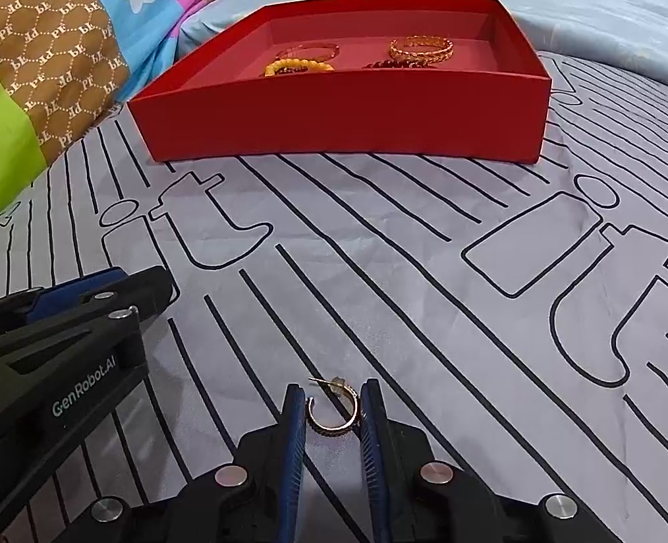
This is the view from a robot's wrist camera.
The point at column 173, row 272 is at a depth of 0.18 m.
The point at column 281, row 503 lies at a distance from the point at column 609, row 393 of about 0.11 m.
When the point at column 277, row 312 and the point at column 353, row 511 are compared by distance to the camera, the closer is the point at column 353, row 511.
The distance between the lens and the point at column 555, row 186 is 0.18 m.
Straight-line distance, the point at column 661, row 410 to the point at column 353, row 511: 0.11 m.
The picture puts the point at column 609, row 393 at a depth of 0.11 m.
